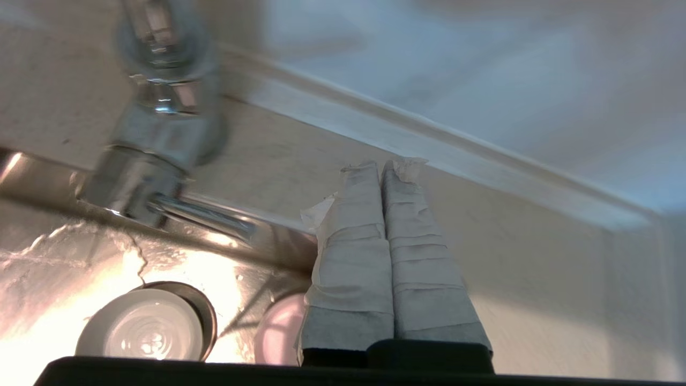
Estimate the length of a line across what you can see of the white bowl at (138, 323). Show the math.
Actual size ~ 12.6 cm
Edges: (89, 321), (200, 326)
Apparent size = sqrt((200 - 89)**2 + (326 - 321)**2) = 111 px
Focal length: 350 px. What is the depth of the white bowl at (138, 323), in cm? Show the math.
Depth = focal length * actual size / apparent size = 350 * 12.6 / 111 = 39.7 cm
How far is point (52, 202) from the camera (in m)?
0.419
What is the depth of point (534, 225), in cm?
33.2
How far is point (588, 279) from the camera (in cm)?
31.8
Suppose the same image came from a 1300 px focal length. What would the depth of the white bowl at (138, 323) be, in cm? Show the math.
Depth = focal length * actual size / apparent size = 1300 * 12.6 / 111 = 147.6 cm
